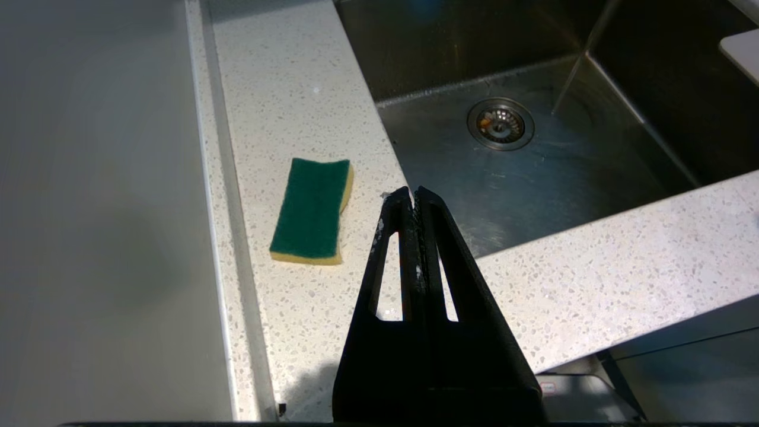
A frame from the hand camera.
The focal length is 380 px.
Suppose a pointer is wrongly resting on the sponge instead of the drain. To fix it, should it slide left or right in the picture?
right

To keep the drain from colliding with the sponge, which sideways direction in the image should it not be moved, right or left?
left

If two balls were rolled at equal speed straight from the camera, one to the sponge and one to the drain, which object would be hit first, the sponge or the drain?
the sponge

